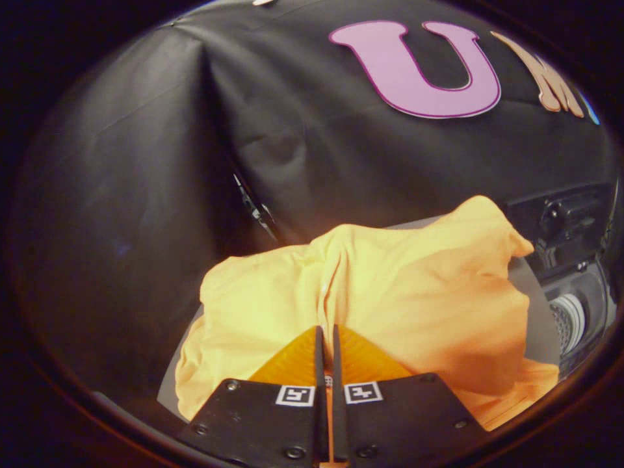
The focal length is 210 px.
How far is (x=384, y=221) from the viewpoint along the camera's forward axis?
0.567m

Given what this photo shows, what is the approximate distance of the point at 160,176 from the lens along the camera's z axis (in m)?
0.338

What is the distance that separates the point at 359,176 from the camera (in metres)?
0.486

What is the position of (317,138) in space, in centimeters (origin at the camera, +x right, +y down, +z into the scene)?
(0.8, -24.6, 43.6)

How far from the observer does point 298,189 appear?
539 millimetres

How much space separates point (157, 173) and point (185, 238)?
173 millimetres

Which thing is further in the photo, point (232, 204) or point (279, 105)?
point (232, 204)

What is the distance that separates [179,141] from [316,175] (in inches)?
13.40

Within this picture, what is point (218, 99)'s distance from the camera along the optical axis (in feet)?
1.267

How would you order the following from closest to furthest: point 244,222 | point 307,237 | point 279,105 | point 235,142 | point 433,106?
point 433,106, point 279,105, point 235,142, point 244,222, point 307,237

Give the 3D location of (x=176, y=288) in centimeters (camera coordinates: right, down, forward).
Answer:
(-30.3, 13.2, 38.9)

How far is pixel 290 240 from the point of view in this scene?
68.2 centimetres

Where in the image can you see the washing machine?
(578, 305)

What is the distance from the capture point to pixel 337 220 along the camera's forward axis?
1.972 ft

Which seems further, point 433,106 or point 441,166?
point 441,166

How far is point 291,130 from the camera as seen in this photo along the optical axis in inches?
16.94

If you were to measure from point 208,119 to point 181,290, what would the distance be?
459 mm

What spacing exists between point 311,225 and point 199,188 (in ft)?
1.108
